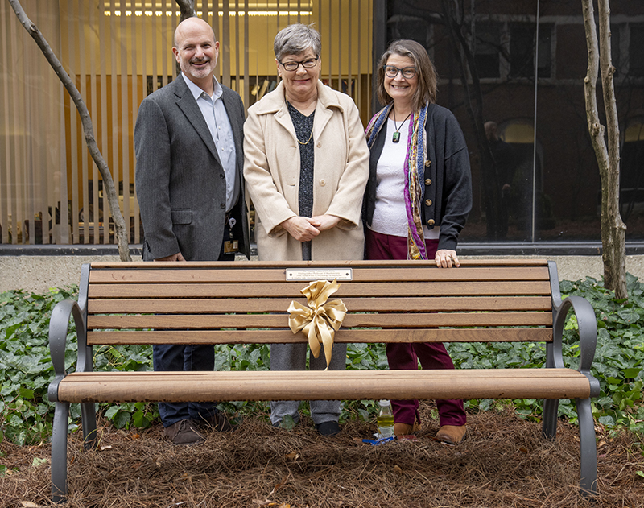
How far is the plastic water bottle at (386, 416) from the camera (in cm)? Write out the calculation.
Edge pixels: (385, 399), (385, 437)
Real span ≈ 19.5 cm
Span in pixels = 437 − 399 = 38 px
Focal length ≈ 640 px
Depth = focal length × real span / span in pixels = 640 × 19.5 / 38 = 328.4 cm
